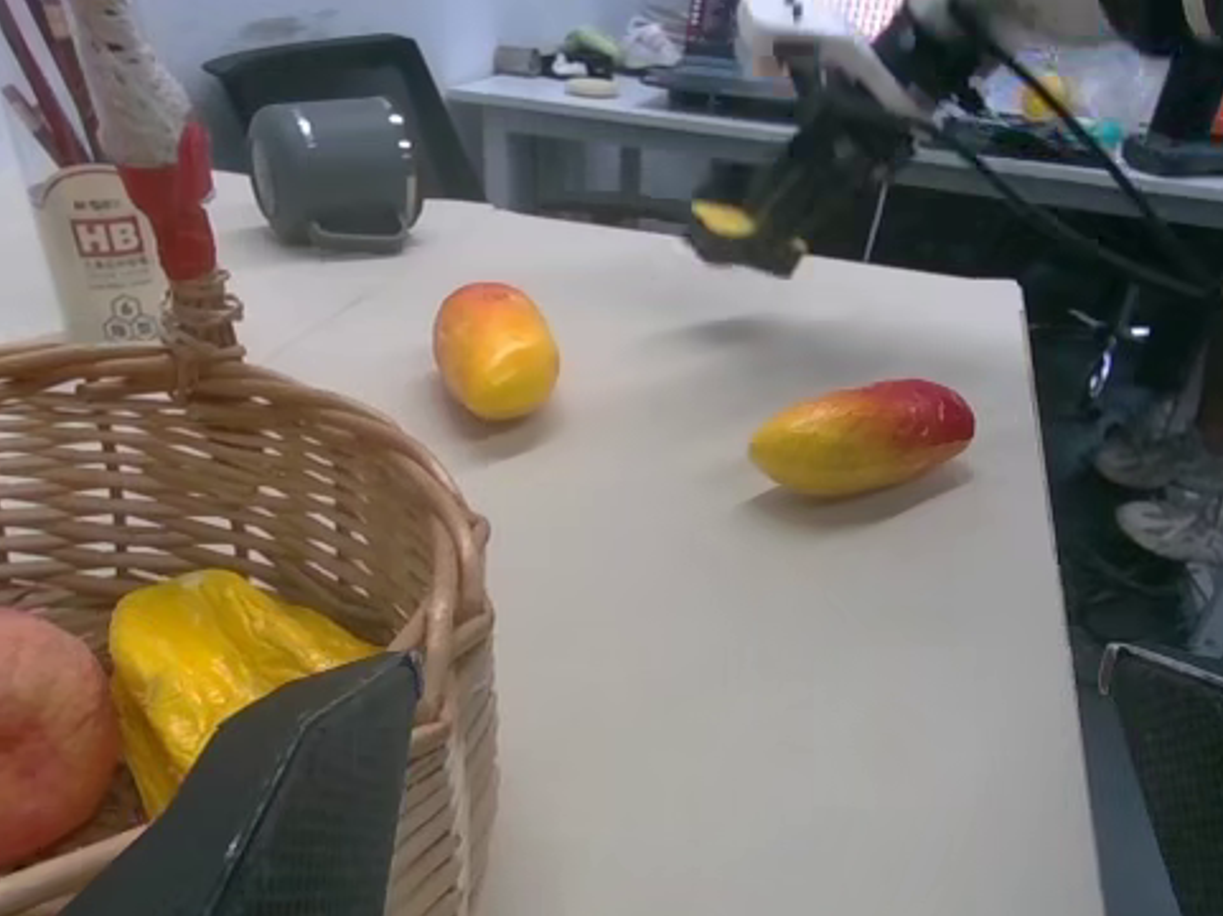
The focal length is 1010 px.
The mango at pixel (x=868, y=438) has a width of 4.4 cm.
